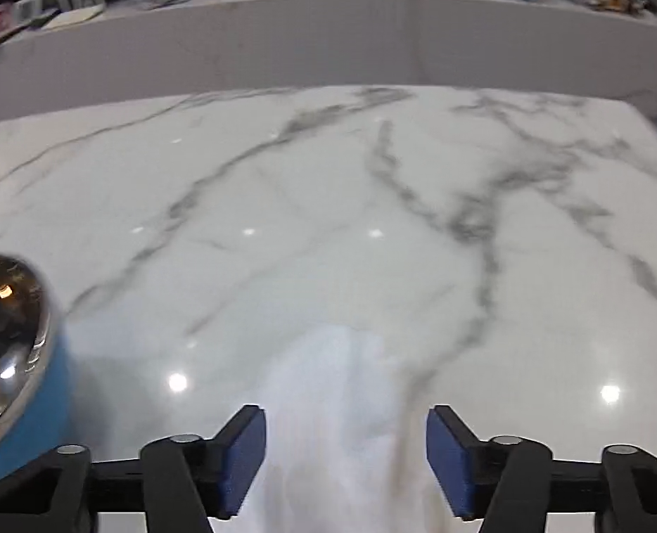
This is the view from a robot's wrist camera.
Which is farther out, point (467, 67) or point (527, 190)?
point (467, 67)
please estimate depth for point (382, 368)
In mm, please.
250
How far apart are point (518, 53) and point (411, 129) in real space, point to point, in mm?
1075
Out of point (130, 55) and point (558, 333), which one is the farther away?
point (130, 55)
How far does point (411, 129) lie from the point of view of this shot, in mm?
432
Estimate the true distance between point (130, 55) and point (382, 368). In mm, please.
1473
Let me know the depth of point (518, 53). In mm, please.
1291
